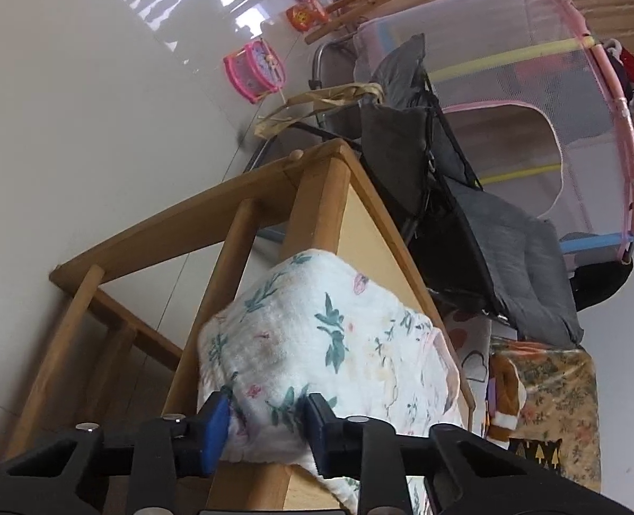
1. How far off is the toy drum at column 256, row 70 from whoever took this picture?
932 millimeters
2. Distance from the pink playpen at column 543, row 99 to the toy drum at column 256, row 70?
912 millimeters
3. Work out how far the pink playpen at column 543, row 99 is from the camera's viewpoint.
1090 millimeters
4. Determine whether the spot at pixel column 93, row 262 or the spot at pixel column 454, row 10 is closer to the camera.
the spot at pixel column 93, row 262
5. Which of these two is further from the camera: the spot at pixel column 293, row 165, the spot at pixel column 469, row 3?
the spot at pixel column 469, row 3
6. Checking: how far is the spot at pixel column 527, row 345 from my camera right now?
1554 millimeters
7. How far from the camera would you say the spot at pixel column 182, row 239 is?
323 millimeters
